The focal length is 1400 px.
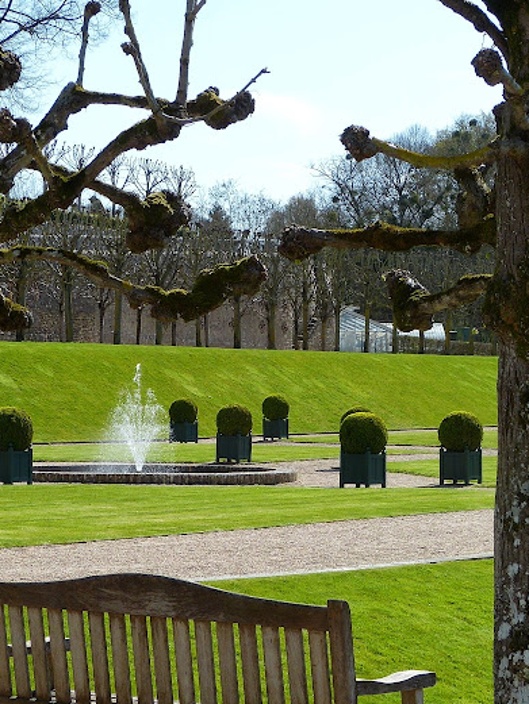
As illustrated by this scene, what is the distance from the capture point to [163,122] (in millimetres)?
6349

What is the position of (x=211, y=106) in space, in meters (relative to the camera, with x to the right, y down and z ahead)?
(-0.27, -1.25, 7.20)

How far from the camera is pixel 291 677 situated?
5216mm

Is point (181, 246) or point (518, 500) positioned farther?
point (181, 246)

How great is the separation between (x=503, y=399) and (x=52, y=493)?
16.5m

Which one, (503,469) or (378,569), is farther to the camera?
(378,569)

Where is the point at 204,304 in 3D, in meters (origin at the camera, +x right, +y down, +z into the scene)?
(-0.29, -0.23, 6.76)

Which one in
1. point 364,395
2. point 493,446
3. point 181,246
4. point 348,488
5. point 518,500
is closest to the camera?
point 518,500

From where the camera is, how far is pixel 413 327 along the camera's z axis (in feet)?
18.1

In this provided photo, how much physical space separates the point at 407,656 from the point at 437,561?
3.06 metres

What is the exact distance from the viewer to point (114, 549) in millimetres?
13407

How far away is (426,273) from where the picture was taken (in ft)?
235

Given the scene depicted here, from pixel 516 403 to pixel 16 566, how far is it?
306 inches

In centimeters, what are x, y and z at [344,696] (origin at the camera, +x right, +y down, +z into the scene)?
(29, 126, 511)

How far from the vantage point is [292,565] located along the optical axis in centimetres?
1205

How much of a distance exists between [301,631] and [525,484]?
1.01 meters

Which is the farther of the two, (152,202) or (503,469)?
(152,202)

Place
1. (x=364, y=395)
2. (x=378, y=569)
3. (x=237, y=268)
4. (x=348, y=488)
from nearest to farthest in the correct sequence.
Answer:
(x=237, y=268) < (x=378, y=569) < (x=348, y=488) < (x=364, y=395)

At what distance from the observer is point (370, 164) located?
77.8 meters

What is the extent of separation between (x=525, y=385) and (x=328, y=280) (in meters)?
61.4

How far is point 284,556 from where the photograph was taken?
1287 centimetres

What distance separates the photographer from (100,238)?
5612 centimetres

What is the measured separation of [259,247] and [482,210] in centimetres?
5964
